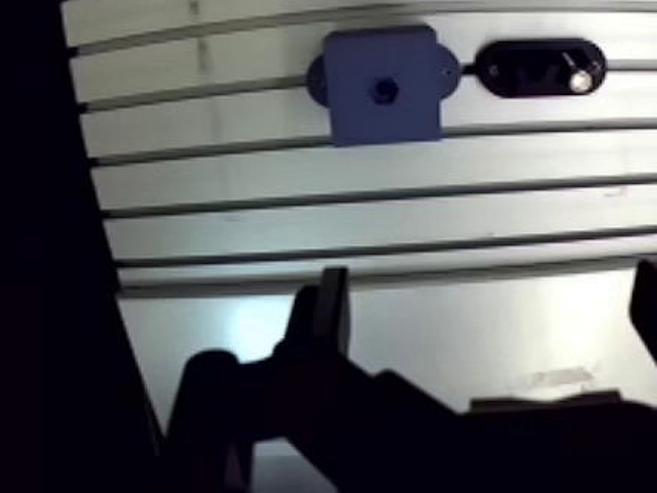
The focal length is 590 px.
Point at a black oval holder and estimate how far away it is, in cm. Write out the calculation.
Position in the image: (518, 68)
Edge pixels: (537, 40), (539, 96)
Span in pixels = sqrt((539 - 537)^2 + (96 - 40)^2) = 56 px
Actual span: about 4.4 cm
Distance from the camera = focal length * actual span / span in pixels = 590 * 4.4 / 56 = 46.4 cm
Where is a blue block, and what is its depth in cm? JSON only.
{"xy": [381, 83], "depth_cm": 39.1}
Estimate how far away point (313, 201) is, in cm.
49.5
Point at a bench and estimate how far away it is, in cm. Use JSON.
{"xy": [510, 208], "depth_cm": 49.4}
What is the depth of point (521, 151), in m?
0.475
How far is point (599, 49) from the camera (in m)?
0.434
